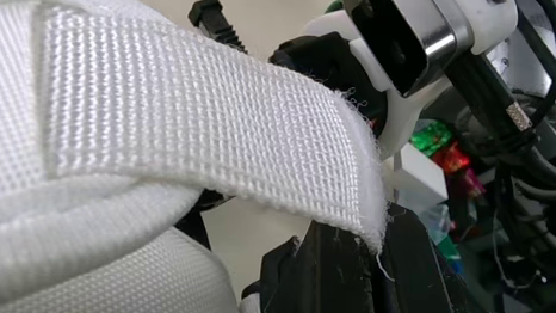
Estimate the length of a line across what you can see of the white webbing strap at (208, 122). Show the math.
True size ≈ 5.2 cm
Opposite edges: (41, 84), (376, 161)
Size in the image = √((376 - 41)² + (161 - 84)²) = 344 px
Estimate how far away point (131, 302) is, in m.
0.117
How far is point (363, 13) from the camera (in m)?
0.136
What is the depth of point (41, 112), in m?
0.060
